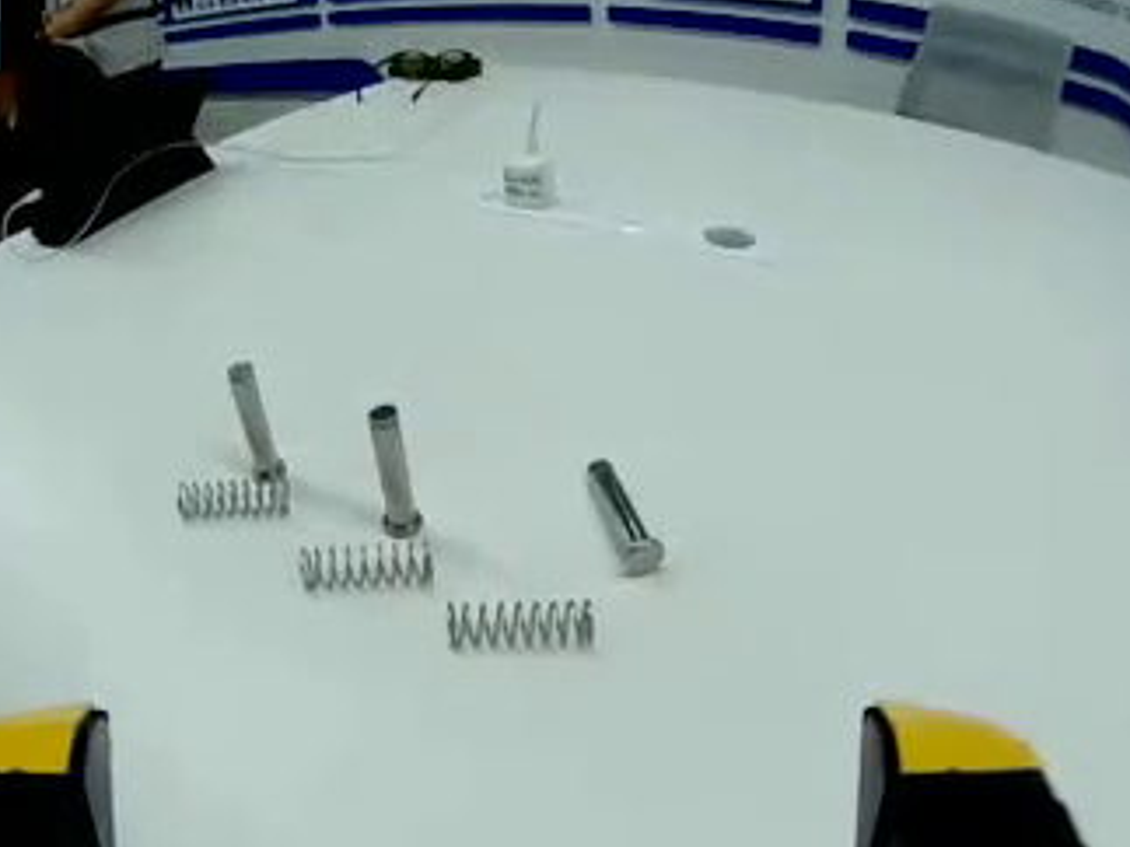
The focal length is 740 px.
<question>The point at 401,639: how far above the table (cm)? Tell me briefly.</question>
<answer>It's 0.0 cm up.</answer>
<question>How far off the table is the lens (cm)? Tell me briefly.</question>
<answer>It's 21.5 cm up.</answer>
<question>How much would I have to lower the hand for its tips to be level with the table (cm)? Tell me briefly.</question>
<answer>The drop is 9.5 cm.</answer>
